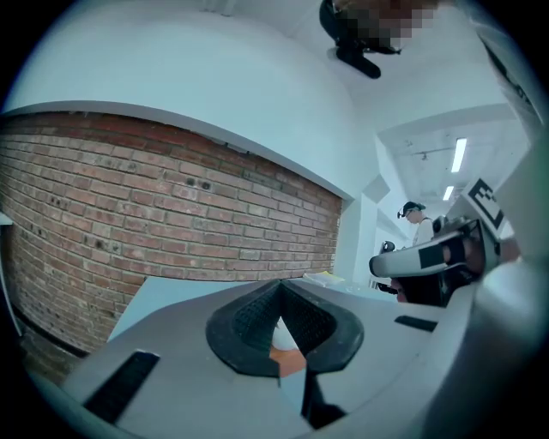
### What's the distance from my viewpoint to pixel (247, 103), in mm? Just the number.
490

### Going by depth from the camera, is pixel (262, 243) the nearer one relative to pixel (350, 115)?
yes

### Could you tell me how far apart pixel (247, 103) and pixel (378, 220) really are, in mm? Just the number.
2154

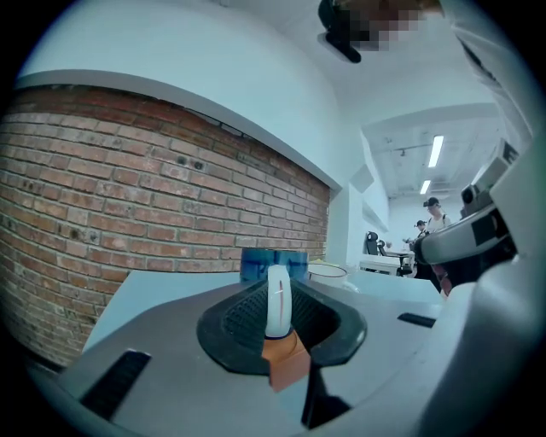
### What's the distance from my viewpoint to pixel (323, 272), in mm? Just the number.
211

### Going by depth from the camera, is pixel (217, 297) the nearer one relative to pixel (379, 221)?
yes

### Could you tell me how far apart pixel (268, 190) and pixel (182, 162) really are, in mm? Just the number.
429

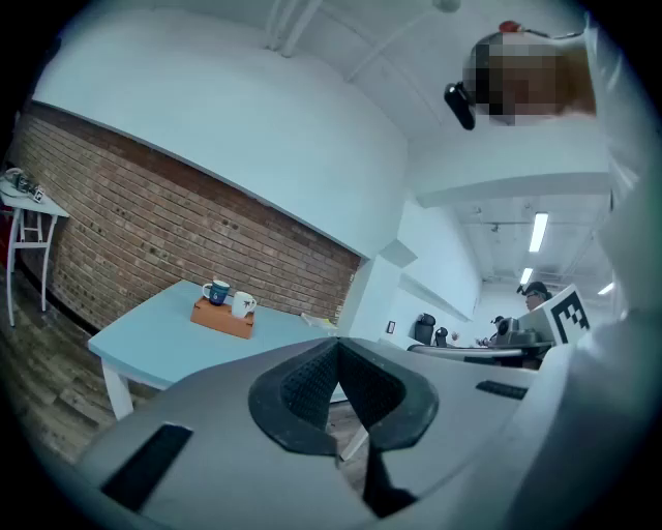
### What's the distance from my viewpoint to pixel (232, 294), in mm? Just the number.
916

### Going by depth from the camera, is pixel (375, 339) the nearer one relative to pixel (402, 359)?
no

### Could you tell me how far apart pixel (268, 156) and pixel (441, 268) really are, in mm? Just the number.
2549

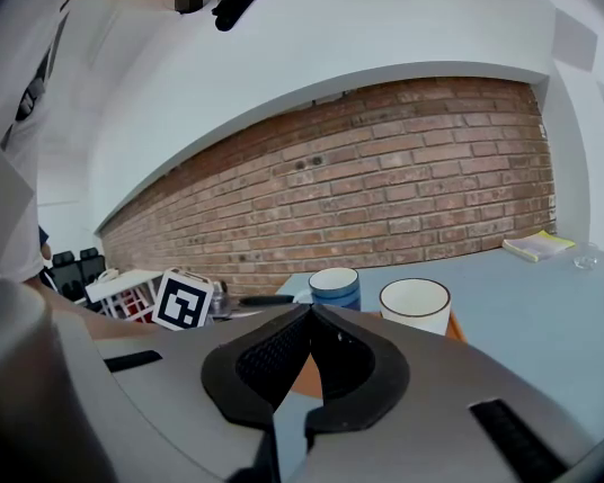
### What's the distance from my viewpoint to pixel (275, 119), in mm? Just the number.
601

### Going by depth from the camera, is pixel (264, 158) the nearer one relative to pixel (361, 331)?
no

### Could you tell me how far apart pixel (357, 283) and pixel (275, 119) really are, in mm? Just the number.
697

